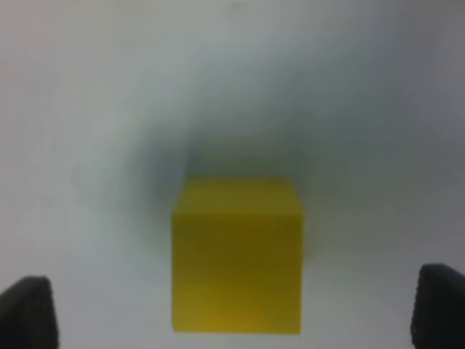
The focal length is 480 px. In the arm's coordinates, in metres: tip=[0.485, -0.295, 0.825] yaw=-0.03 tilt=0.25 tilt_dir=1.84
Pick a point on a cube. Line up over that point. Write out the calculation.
Cube: pixel (237, 237)
Where the gripper would land: (225, 256)
Gap right in the image ~ 0.004 m
Gap up in the image ~ 0.006 m
Image right, in the arm's axes = (cos(yaw), sin(yaw)) = (cos(-0.03), sin(-0.03)) = (1.000, -0.030)
Image up, in the arm's axes = (-sin(yaw), cos(yaw)) = (0.030, 1.000)
Move = gap right * image right + gap up * image up = 0.004 * (1.000, -0.030) + 0.006 * (0.030, 1.000) = (0.004, 0.006) m
Target = tip + move = (0.485, -0.295) + (0.004, 0.006) = (0.489, -0.289) m
Length of the move = sqrt(0.004**2 + 0.006**2) = 0.007 m
Lined up before moving (within 0.02 m)? 0.007 < 0.02, so yes
